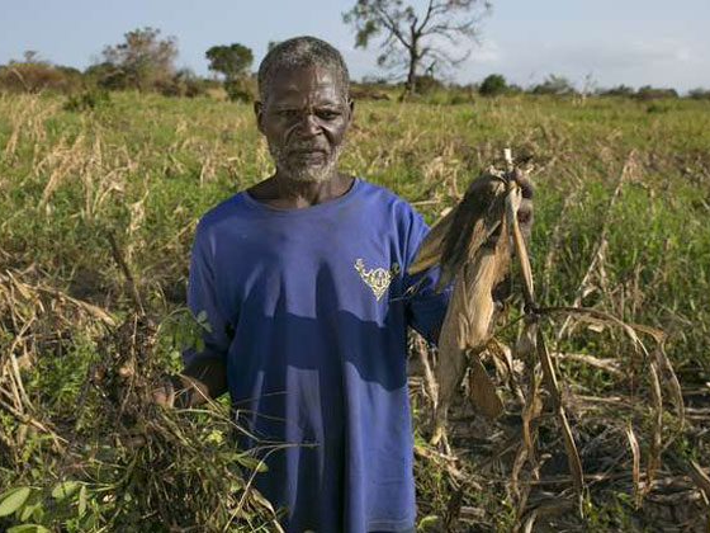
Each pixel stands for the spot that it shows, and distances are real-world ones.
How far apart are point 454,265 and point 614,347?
238 cm

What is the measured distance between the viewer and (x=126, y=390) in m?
1.03

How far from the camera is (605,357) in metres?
3.25

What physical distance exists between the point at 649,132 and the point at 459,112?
104 inches

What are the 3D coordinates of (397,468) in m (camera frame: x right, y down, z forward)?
(0.09, 0.41, 1.51)

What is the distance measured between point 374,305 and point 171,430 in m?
0.49

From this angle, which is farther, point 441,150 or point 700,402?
point 441,150

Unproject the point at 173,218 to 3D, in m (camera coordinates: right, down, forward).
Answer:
(-1.10, -0.29, 4.43)

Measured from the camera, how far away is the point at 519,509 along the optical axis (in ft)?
5.51

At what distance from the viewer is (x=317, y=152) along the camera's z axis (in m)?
1.44

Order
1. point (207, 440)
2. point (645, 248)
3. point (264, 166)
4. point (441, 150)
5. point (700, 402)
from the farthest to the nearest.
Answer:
1. point (441, 150)
2. point (264, 166)
3. point (645, 248)
4. point (700, 402)
5. point (207, 440)

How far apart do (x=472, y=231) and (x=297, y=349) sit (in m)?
0.49

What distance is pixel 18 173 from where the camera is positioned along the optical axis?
217 inches

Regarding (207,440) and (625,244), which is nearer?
(207,440)

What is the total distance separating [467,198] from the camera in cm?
108

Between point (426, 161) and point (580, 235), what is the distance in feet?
8.38

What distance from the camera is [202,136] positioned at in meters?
7.80

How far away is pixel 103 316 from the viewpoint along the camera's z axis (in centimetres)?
175

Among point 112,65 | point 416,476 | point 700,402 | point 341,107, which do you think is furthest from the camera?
point 112,65

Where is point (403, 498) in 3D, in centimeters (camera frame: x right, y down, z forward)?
(10, 47, 152)

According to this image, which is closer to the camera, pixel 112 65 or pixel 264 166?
pixel 264 166

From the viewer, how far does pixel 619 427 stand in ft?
8.73

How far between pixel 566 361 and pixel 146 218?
272 cm
